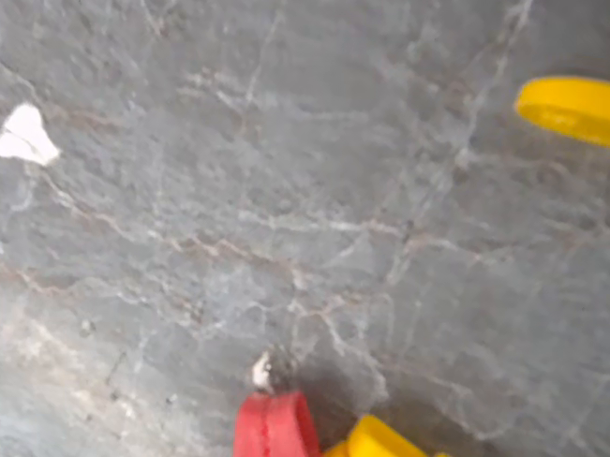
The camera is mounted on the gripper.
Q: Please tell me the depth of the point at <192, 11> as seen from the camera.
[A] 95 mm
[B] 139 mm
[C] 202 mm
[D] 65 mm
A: A
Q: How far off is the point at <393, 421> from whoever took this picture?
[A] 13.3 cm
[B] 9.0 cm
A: B
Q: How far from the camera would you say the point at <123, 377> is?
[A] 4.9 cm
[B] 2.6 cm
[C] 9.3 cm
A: C
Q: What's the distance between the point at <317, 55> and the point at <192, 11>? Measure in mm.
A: 19 mm
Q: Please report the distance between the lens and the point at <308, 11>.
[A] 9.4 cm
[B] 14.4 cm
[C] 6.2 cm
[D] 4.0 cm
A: A
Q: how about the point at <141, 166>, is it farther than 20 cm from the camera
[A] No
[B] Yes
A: A
